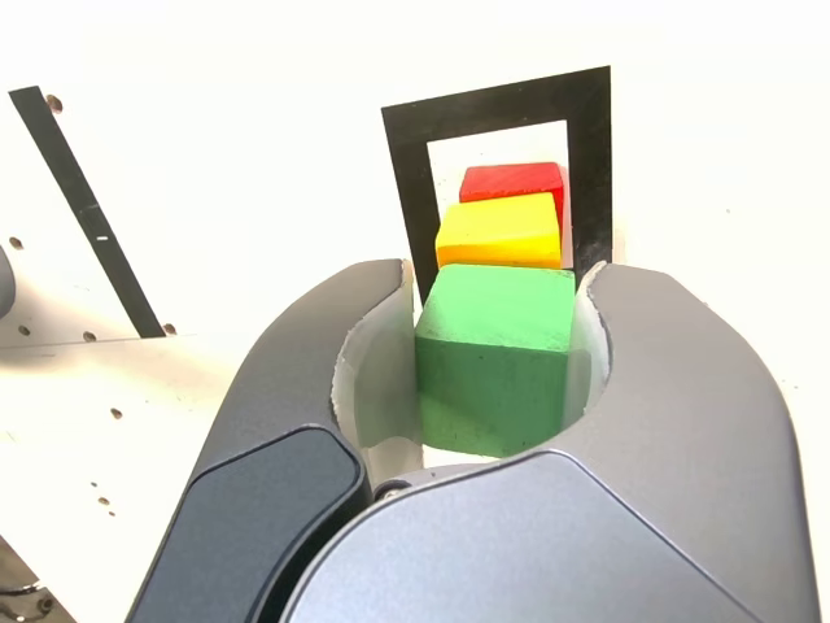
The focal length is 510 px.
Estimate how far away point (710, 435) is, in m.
0.062
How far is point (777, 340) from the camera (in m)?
0.246
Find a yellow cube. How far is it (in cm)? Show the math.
Position in the image: (511, 230)
Edge pixels: (438, 231), (558, 231)
Size in pixels = 558 - 438 = 120 px
Actual size ≈ 4.0 cm
Depth = focal length * actual size / size in pixels = 510 * 4.0 / 120 = 17.0 cm
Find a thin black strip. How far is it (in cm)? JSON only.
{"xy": [30, 103], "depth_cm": 25.8}
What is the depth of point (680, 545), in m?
0.052
